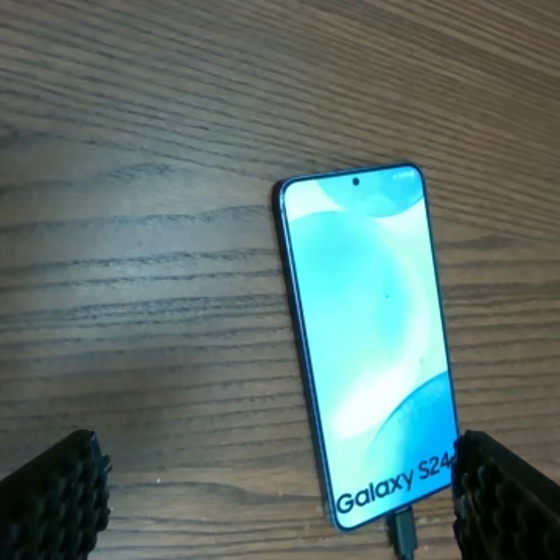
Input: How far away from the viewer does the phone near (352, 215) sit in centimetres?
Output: 22.3 cm
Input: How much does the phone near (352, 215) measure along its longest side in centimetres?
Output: 15.8 cm
